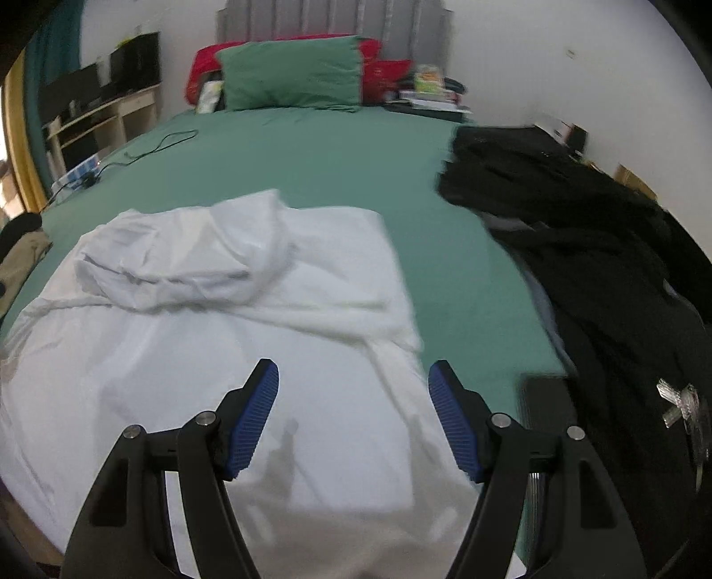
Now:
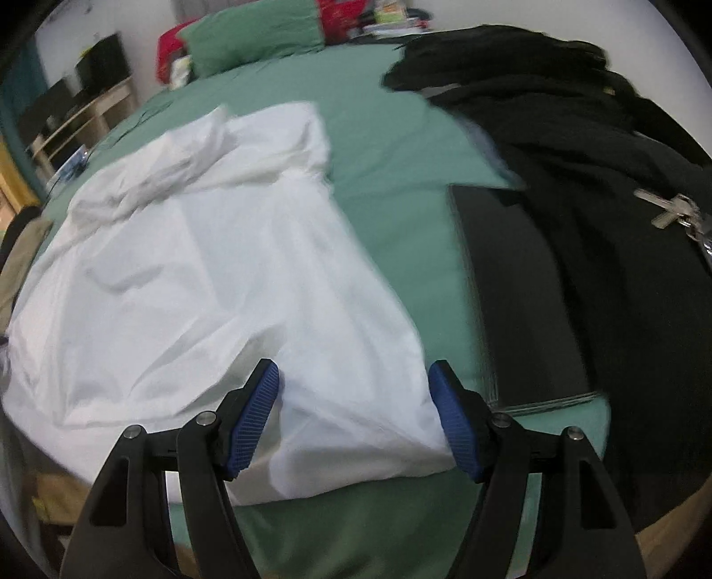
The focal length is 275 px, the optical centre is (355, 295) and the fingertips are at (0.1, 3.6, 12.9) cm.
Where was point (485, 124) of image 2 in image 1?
[549, 286]
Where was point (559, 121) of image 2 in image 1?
[616, 299]
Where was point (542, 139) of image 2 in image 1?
[601, 320]
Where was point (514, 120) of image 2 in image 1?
[578, 287]
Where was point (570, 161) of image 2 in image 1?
[620, 353]
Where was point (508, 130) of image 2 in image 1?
[572, 299]
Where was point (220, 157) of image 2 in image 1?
[281, 277]
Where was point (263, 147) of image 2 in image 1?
[339, 286]
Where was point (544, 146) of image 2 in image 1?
[602, 330]
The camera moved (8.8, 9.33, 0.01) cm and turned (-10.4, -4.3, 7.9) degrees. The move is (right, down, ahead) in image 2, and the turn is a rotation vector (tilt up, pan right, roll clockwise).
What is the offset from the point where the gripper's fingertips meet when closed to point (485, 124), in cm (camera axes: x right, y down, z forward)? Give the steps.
Match in image 1: (549, 286)
Lens distortion: too large to triangulate
Estimated depth ≈ 21.7 cm
Right of the camera ≈ 13.3 cm
Down from the camera ≈ -17.4 cm
Offset = (right, down, depth) - fingertips = (13.3, -17.4, 21.7) - (0.1, 3.6, 12.9) = (13.2, -21.0, 8.8) cm
Between the fingers? no
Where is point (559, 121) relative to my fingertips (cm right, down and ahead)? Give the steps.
Match in image 1: (616, 299)
Lens distortion: too large to triangulate
Estimated depth ≈ 15.8 cm
Right of the camera ≈ 18.6 cm
Down from the camera ≈ -15.8 cm
Offset = (right, down, depth) - fingertips = (18.6, -15.8, 15.8) - (0.1, 3.6, 12.9) = (18.5, -19.4, 2.9) cm
Between the fingers? no
